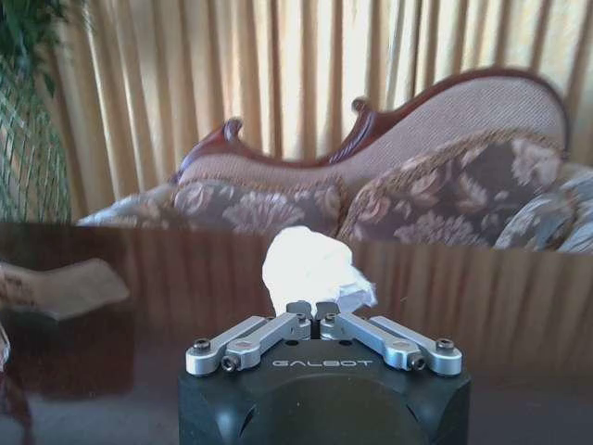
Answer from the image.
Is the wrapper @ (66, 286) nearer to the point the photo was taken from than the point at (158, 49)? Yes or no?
Yes.

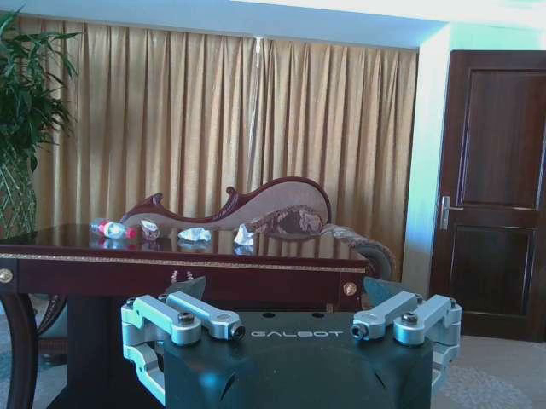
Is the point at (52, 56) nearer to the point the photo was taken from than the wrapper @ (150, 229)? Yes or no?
No.

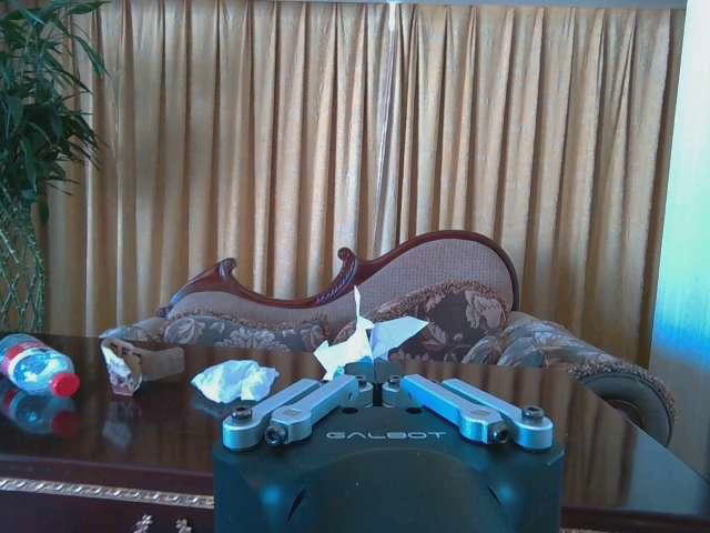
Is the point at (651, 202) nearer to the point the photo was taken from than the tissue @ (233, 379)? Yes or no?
No.

